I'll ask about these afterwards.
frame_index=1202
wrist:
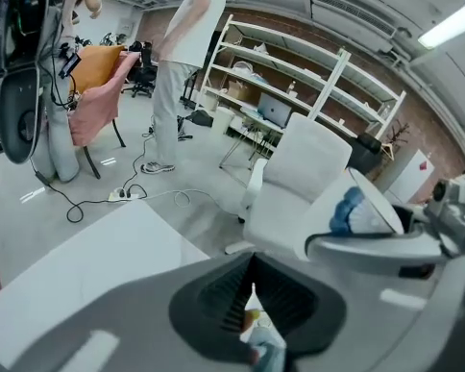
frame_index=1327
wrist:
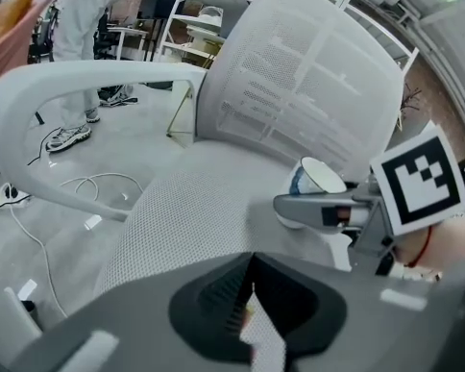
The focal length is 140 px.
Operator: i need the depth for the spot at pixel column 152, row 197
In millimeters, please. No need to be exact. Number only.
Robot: 174
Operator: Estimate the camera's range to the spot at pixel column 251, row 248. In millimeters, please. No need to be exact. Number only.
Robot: 173
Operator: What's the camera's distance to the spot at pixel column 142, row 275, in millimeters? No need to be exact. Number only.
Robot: 117
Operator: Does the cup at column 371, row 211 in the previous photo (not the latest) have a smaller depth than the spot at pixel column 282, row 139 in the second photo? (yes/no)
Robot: yes
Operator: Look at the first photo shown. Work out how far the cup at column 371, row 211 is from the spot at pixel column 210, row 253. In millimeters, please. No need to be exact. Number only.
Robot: 862
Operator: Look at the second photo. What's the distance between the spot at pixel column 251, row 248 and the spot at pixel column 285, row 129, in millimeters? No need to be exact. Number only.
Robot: 262
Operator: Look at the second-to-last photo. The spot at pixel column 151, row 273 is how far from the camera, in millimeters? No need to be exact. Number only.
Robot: 308
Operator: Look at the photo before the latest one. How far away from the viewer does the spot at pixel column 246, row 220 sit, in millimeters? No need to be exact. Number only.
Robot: 634
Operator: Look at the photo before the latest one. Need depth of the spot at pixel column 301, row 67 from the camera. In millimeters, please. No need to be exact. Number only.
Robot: 1874
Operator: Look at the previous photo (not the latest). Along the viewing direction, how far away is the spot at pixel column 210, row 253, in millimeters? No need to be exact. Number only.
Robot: 809
